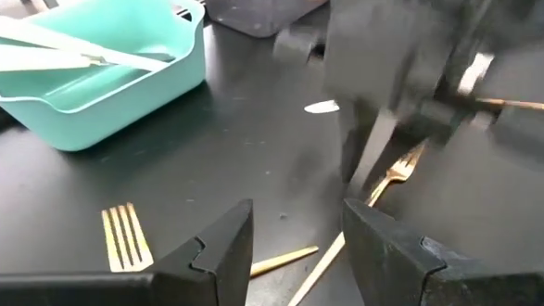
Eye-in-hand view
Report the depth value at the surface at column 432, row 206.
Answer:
24.1 centimeters
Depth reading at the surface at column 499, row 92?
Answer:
33.3 centimeters
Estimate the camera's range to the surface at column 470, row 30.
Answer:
15.5 centimeters
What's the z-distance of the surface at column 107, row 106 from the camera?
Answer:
27.8 centimeters
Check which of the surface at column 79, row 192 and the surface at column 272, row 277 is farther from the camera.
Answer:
the surface at column 79, row 192
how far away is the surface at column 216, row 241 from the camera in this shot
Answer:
7.1 centimeters
